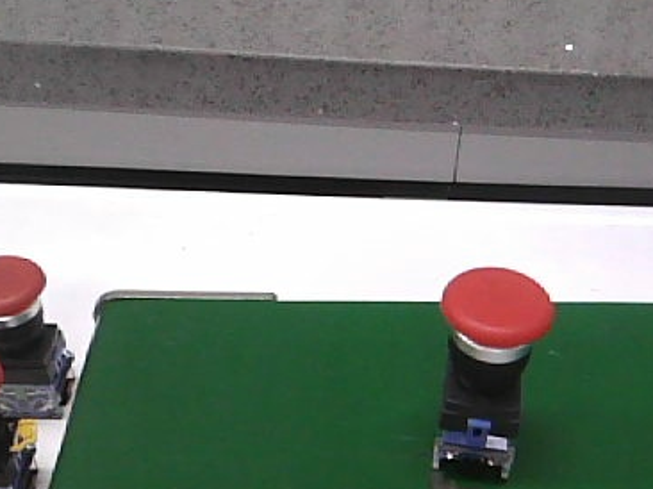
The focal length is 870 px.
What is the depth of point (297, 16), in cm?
54.9
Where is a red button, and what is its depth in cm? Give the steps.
Location: (495, 306)
Edges: (443, 307), (553, 307)
Span in pixels = 553 - 443 = 110 px
Actual span: about 3.7 cm
Distance from the camera = focal length * actual span / span in pixels = 870 * 3.7 / 110 = 29.3 cm
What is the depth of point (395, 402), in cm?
35.6
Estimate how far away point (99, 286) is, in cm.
49.8
